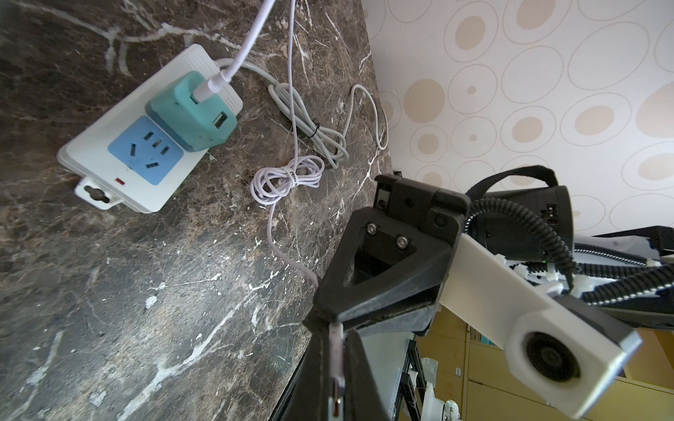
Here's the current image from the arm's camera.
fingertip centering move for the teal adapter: 8.8 cm to the left, then 6.5 cm up
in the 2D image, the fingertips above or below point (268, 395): above
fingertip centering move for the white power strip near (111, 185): 14.2 cm to the left, then 3.4 cm up
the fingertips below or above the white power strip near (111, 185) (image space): below
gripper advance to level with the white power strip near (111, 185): 7.9 cm
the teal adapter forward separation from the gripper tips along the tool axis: 9.9 cm
